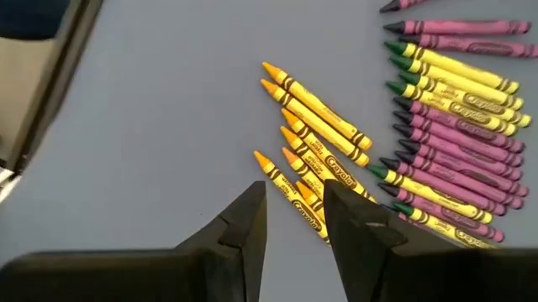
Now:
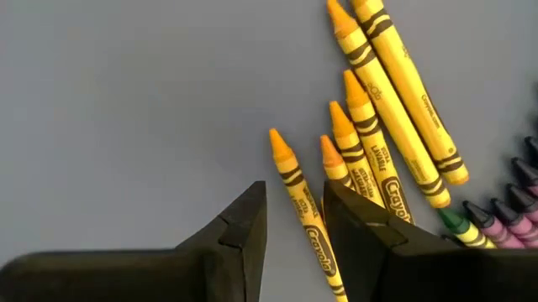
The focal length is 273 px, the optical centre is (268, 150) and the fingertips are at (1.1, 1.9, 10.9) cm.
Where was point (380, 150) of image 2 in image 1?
[315, 143]
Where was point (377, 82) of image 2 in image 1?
[298, 109]
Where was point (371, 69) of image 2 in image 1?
[293, 104]
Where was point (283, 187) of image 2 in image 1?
[271, 181]
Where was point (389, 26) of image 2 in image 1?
[293, 82]
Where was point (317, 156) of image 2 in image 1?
[284, 159]
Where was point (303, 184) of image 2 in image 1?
[281, 176]
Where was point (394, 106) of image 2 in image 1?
[312, 117]
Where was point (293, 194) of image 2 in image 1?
[277, 184]
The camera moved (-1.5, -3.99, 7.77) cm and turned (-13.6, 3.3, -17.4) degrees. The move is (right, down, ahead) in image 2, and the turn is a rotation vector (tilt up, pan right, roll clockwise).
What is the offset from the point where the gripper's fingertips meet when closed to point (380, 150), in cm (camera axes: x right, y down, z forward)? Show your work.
Match in image 1: (315, 143)
Lens distortion: small
Without the rotation = (315, 143) rotated by (13.6, -3.3, 17.4) degrees = (310, 90)
Shift in x = 310 − 380 = -70 px
Pixels from centre = 310 − 268 = 42 px
Depth = (focal length × move right − pixels from centre × move ahead) ÷ shift = (273 × (-1.5) − 42 × 7.77) ÷ (-70) = (-409.5 − 326.34) ÷ (-70) = -735.84 ÷ (-70) = 10.5 cm
Right of the camera = (x − centre x) × depth ÷ focal length = (380 − 268) × 10.5 ÷ 273 = 4.3 cm
Down from the camera = (y − centre y) × depth ÷ focal length = (150 − 150) × 10.5 ÷ 273 = 0.0 cm
Offset = (right, down, depth) − fingertips = (4.3, 0.0, 10.5) − (1.1, 1.9, 10.9) = (3.2, -1.9, -0.4) cm
Between the fingers? no
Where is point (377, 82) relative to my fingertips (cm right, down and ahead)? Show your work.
Match in image 1: (298, 109)
Lens distortion: small
Without the rotation = (298, 109) rotated by (13.6, -3.3, 17.4) degrees = (305, 50)
Shift in x = 305 − 377 = -72 px
Pixels from centre = 305 − 268 = 37 px
Depth = (focal length × move right − pixels from centre × move ahead) ÷ shift = (273 × (-1.5) − 37 × 7.77) ÷ (-72) = (-409.5 − 287.49) ÷ (-72) = -696.99 ÷ (-72) = 9.7 cm
Right of the camera = (x − centre x) × depth ÷ focal length = (377 − 268) × 9.7 ÷ 273 = 3.9 cm
Down from the camera = (y − centre y) × depth ÷ focal length = (82 − 150) × 9.7 ÷ 273 = -2.4 cm
Offset = (right, down, depth) − fingertips = (3.9, -2.4, 9.7) − (1.1, 1.9, 10.9) = (2.8, -4.3, -1.2) cm
Between the fingers? no
